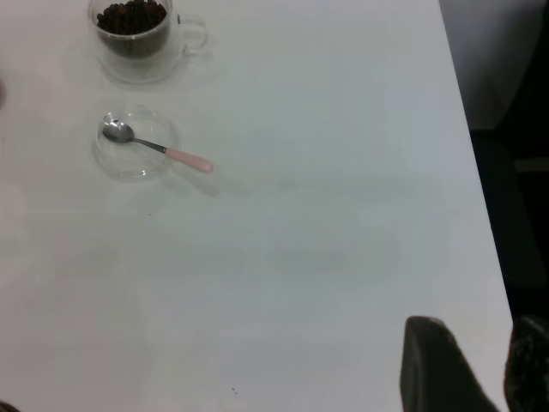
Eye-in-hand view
### What's the depth to the spot at pixel x=412, y=350, in centimeters?
10.8 centimeters

### how far away is the spot at pixel x=254, y=266 from the camera in this shot
Use centimeters.
48.8 centimeters

### Quick one: depth of the spot at pixel x=445, y=177, in centimeters?
54.3 centimeters

### Can you tell how far the spot at pixel x=108, y=99 is from the camera, in centimeters?
57.4 centimeters

### Range to the spot at pixel x=463, y=349, in centimeters?
45.9 centimeters

### In this picture, how far from the camera is the spot at pixel x=249, y=184, in centimeters?
53.0 centimeters

### How far is the spot at pixel x=309, y=72 from where the picture was taken, in centimeters?
60.4 centimeters

### What is the Euclidean distance between the spot at pixel x=249, y=184 and the spot at pixel x=412, y=350, in centimeters?
42.9 centimeters

